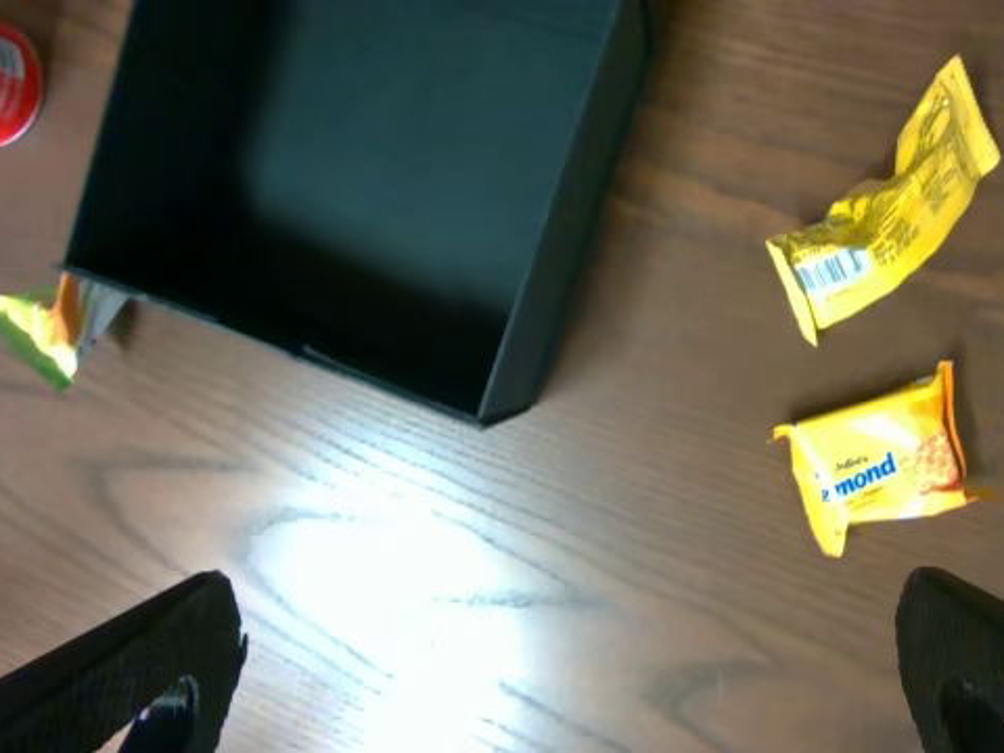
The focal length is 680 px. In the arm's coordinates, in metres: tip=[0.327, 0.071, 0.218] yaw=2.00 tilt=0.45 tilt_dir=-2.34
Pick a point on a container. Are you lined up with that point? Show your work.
Container: pixel (358, 147)
Where the gripper would land: (643, 443)
Gap right in the image ≈ -0.143 m
Gap up in the image ≈ 0.145 m
Image right, in the arm's axes = (cos(yaw), sin(yaw)) = (cos(2.00), sin(2.00)) = (-0.416, 0.909)
Image up, in the arm's axes = (-sin(yaw), cos(yaw)) = (-0.909, -0.416)
Move = gap right * image right + gap up * image up = -0.143 * (-0.416, 0.909) + 0.145 * (-0.909, -0.416) = (-0.072, -0.190) m
Goal = tip + move = (0.327, 0.071) + (-0.072, -0.190) = (0.255, -0.119) m
Distance to move = sqrt((-0.072)^2 + (-0.190)^2) = 0.203 m
Lined up (within 0.02 m)? 0.203 >= 0.02, so no
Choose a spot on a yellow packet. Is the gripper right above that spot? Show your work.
Yellow packet: pixel (846, 260)
Where the gripper would land: (643, 443)
Gap right in the image ≈ 0.080 m
Gap up in the image ≈ 0.078 m
Image right, in the arm's axes = (cos(yaw), sin(yaw)) = (cos(2.00), sin(2.00)) = (-0.416, 0.909)
Image up, in the arm's axes = (-sin(yaw), cos(yaw)) = (-0.909, -0.416)
Move = gap right * image right + gap up * image up = 0.080 * (-0.416, 0.909) + 0.078 * (-0.909, -0.416) = (-0.104, 0.040) m
Goal = tip + move = (0.327, 0.071) + (-0.104, 0.040) = (0.223, 0.111) m
Distance to move = sqrt((-0.104)^2 + 0.040^2) = 0.111 m
Lined up (within 0.02 m)? 0.111 >= 0.02, so no
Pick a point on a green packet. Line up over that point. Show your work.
Green packet: pixel (51, 323)
Where the gripper would land: (643, 443)
Gap right in the image ≈ -0.285 m
Gap up in the image ≈ 0.055 m
Image right, in the arm's axes = (cos(yaw), sin(yaw)) = (cos(2.00), sin(2.00)) = (-0.416, 0.909)
Image up, in the arm's axes = (-sin(yaw), cos(yaw)) = (-0.909, -0.416)
Move = gap right * image right + gap up * image up = -0.285 * (-0.416, 0.909) + 0.055 * (-0.909, -0.416) = (0.069, -0.282) m
Goal = tip + move = (0.327, 0.071) + (0.069, -0.282) = (0.396, -0.211) m
Distance to move = sqrt(0.069^2 + (-0.282)^2) = 0.290 m
Lined up to begin with (within 0.02 m)? 0.290 >= 0.02, so no
